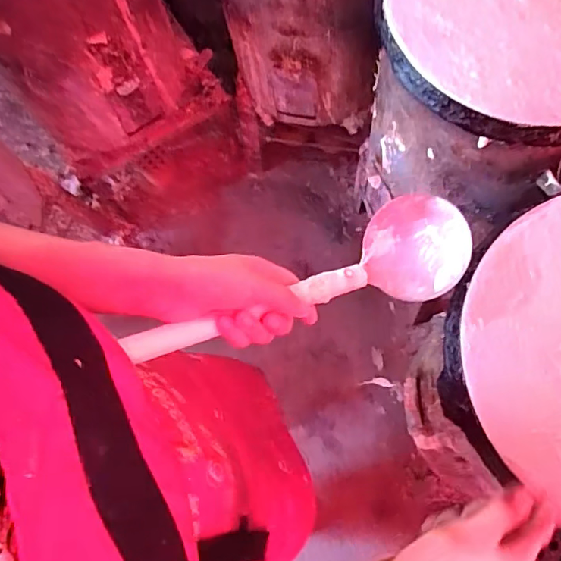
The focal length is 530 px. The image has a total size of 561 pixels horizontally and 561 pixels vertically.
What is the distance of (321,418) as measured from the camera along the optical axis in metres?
1.43

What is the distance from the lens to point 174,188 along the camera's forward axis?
164.1cm

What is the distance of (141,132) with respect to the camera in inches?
48.83

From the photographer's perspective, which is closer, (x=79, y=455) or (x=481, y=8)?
(x=79, y=455)

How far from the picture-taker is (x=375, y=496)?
1.27 meters

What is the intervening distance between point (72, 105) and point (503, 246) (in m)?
0.91

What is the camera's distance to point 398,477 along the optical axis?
127.4 centimetres

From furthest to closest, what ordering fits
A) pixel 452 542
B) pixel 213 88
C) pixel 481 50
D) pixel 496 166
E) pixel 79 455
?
1. pixel 213 88
2. pixel 496 166
3. pixel 481 50
4. pixel 452 542
5. pixel 79 455

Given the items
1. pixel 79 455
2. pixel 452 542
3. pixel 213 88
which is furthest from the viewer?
pixel 213 88

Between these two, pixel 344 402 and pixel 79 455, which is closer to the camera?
pixel 79 455

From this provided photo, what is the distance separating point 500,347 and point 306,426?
95.6 centimetres

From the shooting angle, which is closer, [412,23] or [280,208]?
[412,23]

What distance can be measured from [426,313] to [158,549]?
1.13 metres

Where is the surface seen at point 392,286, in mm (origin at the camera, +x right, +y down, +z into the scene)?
(102, 5, 475)

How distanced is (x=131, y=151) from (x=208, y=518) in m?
1.05

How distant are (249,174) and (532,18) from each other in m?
1.06

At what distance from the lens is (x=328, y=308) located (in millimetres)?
1546

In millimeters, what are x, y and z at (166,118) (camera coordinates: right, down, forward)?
(-268, -381, 1266)

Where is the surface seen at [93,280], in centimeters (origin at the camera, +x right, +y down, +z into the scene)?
(-13.0, 0.0, 37.5)

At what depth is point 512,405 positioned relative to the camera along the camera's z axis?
52.5 centimetres

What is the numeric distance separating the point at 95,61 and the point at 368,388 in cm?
98.5

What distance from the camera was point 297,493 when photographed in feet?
2.45

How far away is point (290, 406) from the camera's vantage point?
1476 mm
